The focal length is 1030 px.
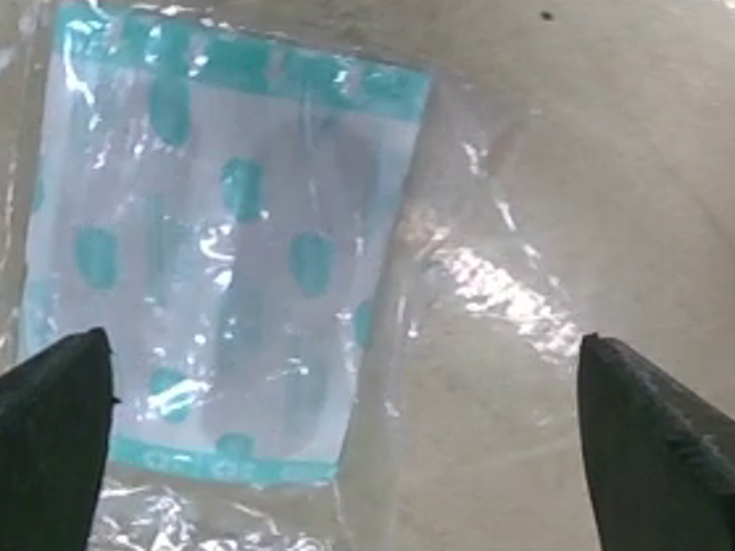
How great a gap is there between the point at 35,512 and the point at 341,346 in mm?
94

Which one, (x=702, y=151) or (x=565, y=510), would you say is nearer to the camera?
(x=702, y=151)

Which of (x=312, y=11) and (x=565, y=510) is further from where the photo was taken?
(x=565, y=510)

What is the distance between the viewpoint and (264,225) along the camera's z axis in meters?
0.19

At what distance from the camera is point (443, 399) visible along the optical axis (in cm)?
21.2

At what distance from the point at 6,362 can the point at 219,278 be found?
4.5cm

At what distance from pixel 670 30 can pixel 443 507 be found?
0.360ft

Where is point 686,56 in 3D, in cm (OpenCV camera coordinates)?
(5.9, -4.0, 18.4)

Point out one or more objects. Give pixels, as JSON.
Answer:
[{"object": "clear bag", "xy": [230, 259]}]

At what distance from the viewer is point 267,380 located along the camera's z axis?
0.21 m

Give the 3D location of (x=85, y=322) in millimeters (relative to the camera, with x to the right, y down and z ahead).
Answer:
(-54, 9, 199)

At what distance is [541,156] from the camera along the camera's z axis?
19.1cm

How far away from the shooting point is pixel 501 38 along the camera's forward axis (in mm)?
180

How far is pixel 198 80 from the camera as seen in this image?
17.8cm

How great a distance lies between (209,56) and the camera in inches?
6.94

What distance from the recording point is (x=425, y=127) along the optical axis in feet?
0.61

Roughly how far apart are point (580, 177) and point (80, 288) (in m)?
0.10
